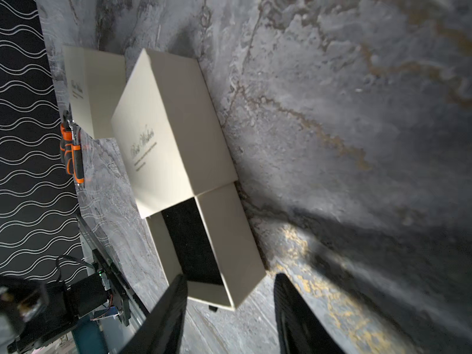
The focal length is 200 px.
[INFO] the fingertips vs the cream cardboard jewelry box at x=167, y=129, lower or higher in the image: lower
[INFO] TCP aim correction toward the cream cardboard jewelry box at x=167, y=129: left 0.036 meters; up 0.060 meters
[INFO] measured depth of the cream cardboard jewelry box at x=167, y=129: 0.106 meters
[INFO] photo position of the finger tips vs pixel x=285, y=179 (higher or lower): lower
